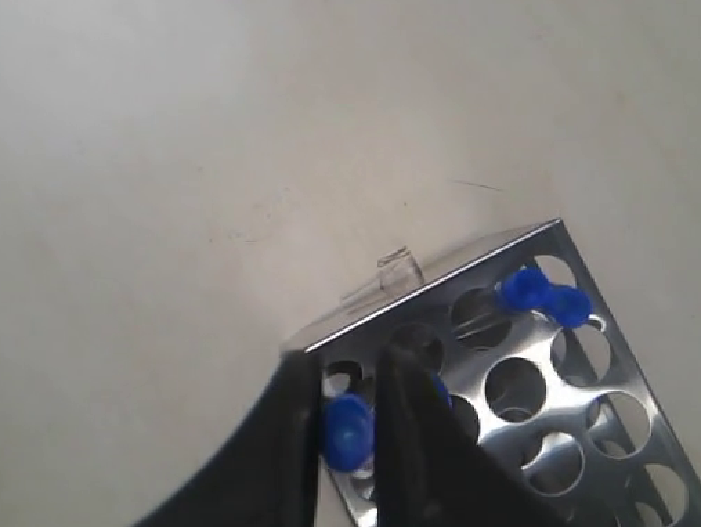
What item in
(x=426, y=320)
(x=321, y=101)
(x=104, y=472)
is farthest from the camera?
(x=321, y=101)

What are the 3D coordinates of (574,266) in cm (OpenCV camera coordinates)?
(7.6, 0.1, 23.2)

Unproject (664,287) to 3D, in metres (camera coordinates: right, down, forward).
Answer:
(0.148, 0.011, 0.325)

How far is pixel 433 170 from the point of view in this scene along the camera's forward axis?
1.038 ft

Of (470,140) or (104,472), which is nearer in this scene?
(104,472)

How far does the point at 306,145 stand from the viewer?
0.310 m

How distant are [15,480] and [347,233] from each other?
6.72 inches

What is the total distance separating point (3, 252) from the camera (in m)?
0.293

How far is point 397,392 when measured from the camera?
0.332 ft

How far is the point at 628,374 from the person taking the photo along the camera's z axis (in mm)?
232

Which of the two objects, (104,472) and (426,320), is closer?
(426,320)

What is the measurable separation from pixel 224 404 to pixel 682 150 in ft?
0.809

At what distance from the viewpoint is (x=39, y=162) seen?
29.7cm

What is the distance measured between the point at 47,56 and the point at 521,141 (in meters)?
0.220

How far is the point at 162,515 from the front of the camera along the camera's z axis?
0.072 meters

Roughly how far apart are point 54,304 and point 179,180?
0.074m

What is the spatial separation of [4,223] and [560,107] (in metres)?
0.258

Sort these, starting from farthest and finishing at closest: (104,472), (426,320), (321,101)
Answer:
(321,101), (104,472), (426,320)

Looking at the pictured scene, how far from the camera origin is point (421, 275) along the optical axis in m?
0.309

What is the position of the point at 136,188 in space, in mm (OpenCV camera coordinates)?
(-95, -33, 300)

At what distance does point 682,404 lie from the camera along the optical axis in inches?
12.69

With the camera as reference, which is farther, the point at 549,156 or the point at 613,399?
the point at 549,156

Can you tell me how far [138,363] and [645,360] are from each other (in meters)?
0.229
